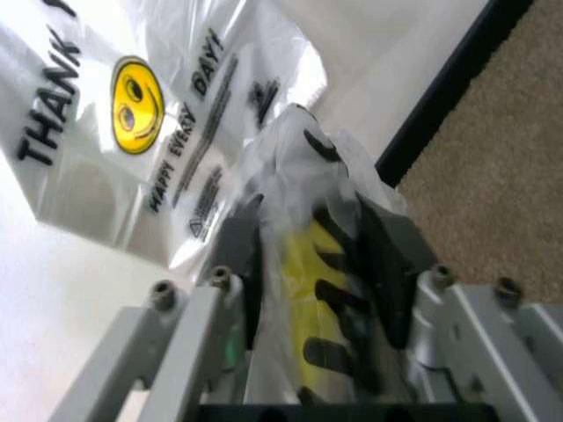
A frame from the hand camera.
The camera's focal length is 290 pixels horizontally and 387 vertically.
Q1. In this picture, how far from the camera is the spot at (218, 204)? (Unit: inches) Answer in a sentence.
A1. The z-distance from the camera to the spot at (218, 204) is 16.5in.

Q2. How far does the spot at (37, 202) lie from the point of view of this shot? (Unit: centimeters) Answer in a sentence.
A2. Along the camera's viewing axis, the spot at (37, 202) is 32.6cm out.

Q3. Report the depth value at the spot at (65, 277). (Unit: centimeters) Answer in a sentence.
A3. Looking through the camera, the spot at (65, 277) is about 44.6cm away.

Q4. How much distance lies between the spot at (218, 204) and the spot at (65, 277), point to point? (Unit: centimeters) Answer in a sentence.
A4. Measured point to point, the spot at (218, 204) and the spot at (65, 277) are 26.3cm apart.

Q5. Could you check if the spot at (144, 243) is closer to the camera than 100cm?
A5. Yep

